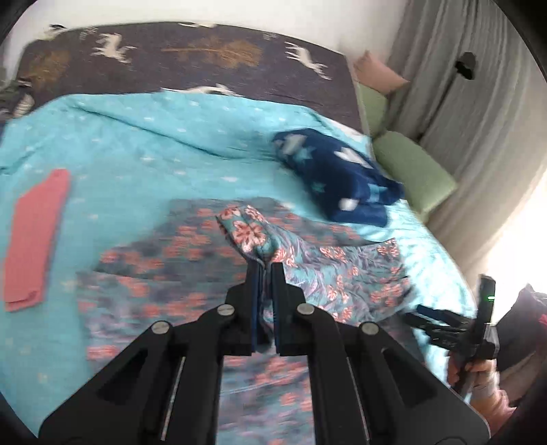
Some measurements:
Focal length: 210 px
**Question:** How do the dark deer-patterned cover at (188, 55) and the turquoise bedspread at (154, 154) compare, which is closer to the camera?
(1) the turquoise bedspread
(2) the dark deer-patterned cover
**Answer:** 1

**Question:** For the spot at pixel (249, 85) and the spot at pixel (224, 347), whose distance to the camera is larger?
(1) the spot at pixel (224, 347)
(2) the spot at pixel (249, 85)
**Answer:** 2

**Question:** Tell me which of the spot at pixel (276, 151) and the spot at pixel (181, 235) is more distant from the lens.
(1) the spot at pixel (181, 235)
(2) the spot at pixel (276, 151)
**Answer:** 2

